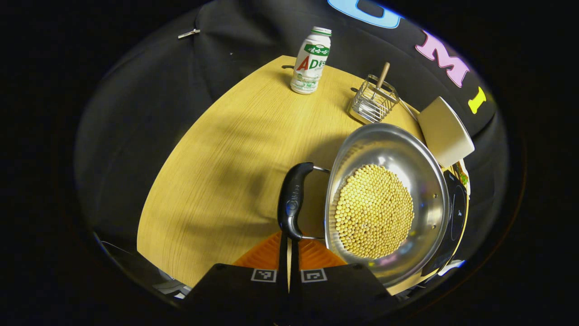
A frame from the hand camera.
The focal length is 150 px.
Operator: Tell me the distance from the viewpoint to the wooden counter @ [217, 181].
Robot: 178 millimeters.
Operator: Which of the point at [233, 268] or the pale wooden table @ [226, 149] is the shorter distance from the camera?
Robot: The point at [233, 268].
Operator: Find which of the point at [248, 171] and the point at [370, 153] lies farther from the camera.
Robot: The point at [370, 153].
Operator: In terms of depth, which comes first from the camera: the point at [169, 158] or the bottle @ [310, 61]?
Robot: The point at [169, 158].
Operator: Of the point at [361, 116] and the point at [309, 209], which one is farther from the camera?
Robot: The point at [361, 116].
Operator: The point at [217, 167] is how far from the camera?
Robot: 186 millimeters.
